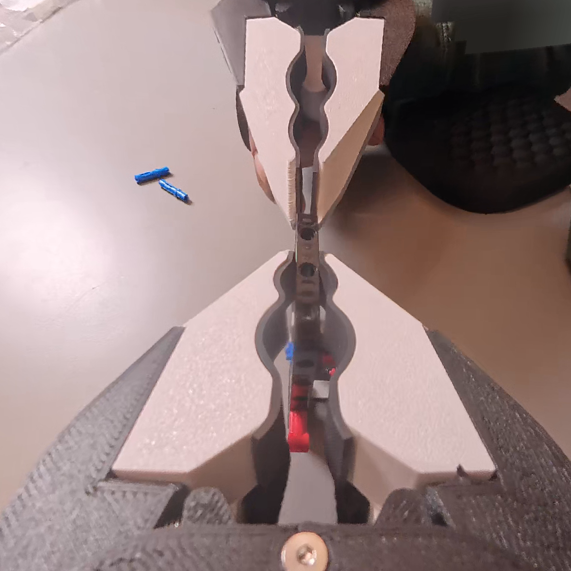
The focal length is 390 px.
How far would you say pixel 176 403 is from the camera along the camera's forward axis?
77 millimetres

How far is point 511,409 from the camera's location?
0.237ft

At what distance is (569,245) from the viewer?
250mm

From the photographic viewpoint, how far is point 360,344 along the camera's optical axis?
90mm

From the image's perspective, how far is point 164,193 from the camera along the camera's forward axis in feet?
0.890

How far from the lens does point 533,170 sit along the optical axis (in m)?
0.278

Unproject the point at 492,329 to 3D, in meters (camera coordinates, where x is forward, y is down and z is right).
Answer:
(0.220, 0.026, 0.122)

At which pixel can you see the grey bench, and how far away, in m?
(22, 281), 0.224 m

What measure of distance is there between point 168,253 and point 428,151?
0.204 m

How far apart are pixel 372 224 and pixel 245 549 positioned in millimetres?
237

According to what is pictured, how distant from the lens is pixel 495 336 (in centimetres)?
21.7

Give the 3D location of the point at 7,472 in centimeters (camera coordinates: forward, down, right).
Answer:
(16.8, 7.9, -11.6)

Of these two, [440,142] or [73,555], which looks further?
[440,142]

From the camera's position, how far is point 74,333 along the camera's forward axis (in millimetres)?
207

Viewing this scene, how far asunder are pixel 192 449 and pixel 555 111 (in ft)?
1.299

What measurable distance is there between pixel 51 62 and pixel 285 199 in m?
0.335
